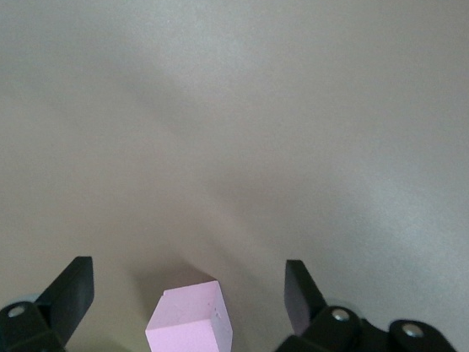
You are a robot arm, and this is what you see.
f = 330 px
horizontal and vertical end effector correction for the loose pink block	Left: 0.4 inches, down: 3.7 inches
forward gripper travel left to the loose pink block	4.5 inches
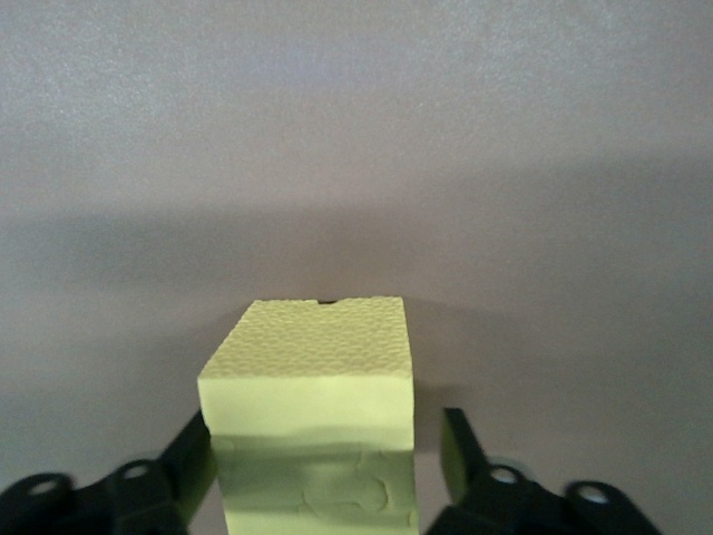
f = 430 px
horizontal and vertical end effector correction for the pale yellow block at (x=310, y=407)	Left: 0.1 inches, up: 1.2 inches
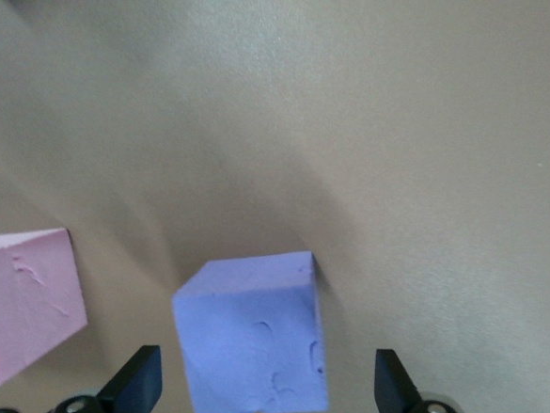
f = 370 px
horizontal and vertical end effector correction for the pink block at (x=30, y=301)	Left: 4.8 inches, up: 1.0 inches
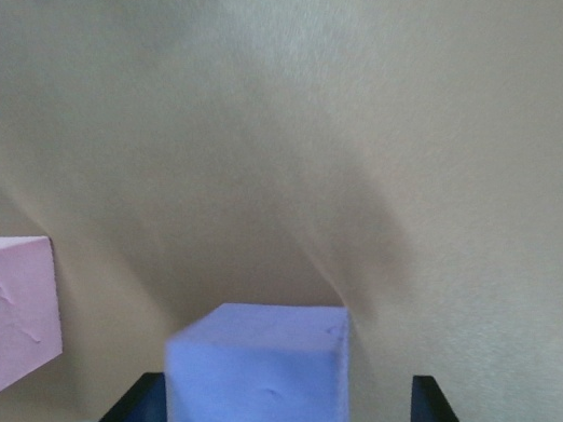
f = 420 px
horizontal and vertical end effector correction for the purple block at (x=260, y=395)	Left: 0.3 inches, up: 0.4 inches
